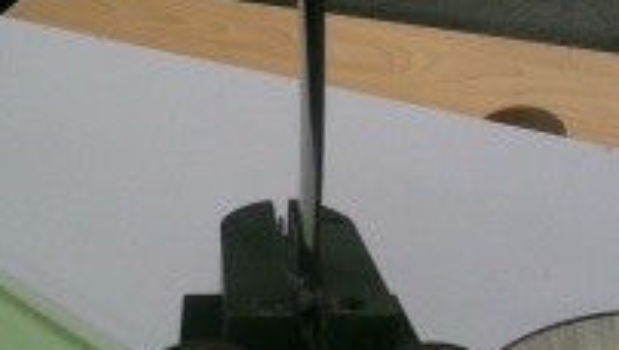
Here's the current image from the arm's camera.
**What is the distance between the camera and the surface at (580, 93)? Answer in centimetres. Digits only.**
42.3

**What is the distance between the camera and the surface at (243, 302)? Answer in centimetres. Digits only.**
8.3

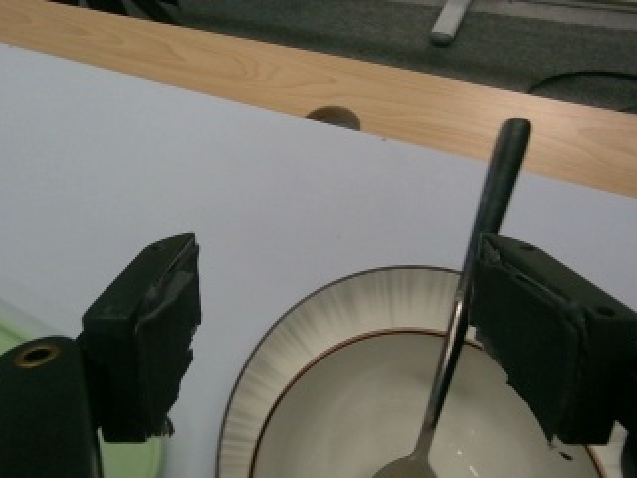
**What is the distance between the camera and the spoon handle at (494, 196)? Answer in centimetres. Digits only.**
13.6

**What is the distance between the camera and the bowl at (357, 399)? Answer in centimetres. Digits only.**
19.4

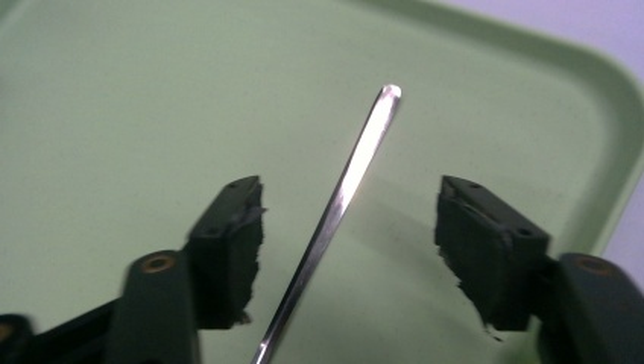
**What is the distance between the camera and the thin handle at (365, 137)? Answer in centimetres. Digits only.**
14.8

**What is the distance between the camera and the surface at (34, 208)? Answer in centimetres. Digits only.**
18.2

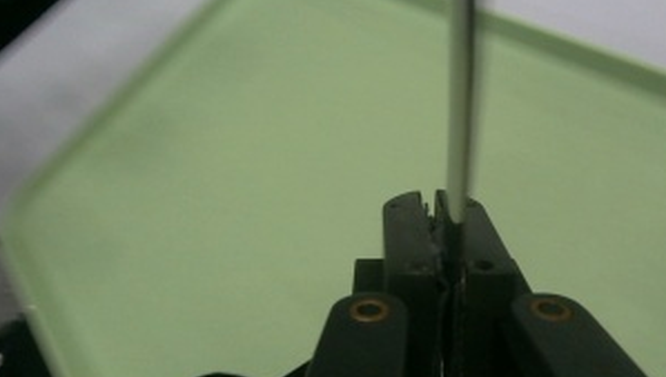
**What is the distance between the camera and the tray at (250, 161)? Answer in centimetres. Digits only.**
27.4

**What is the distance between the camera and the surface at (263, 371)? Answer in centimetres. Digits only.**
20.9

